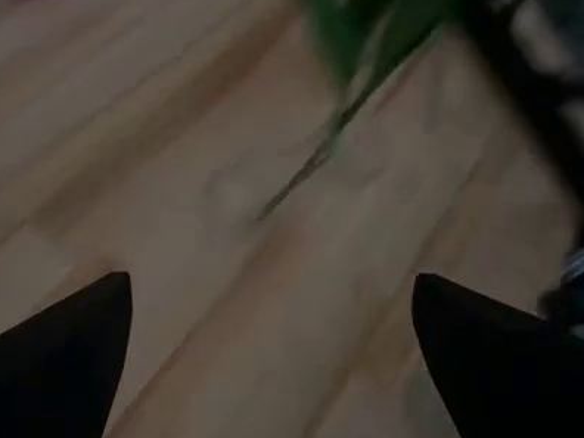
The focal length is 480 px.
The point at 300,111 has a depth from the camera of 18 inches.
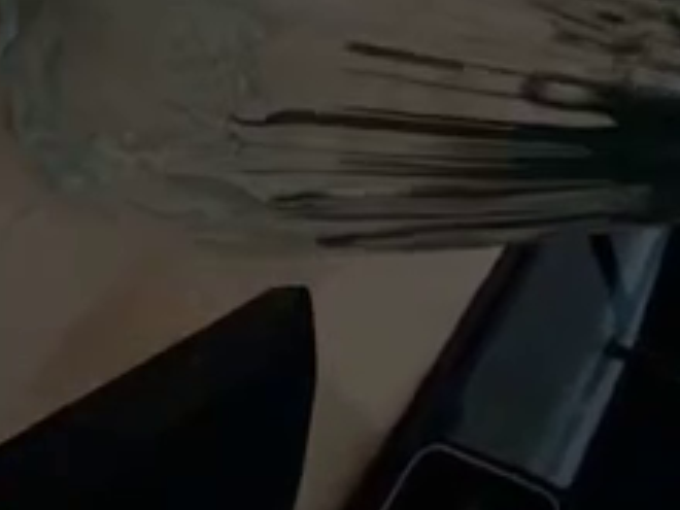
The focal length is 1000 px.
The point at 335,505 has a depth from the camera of 10 inches.
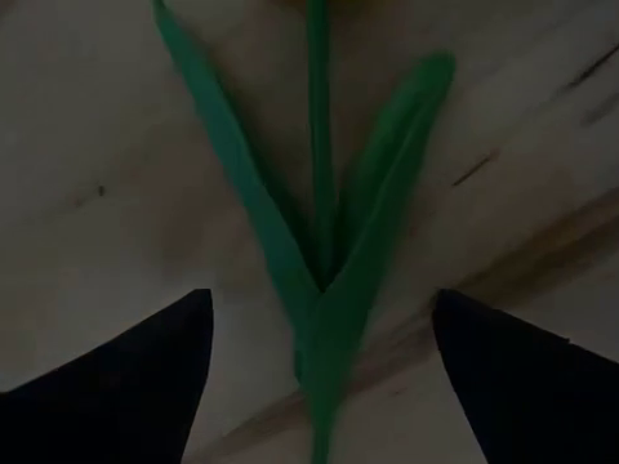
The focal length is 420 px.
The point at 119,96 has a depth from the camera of 4 inches.
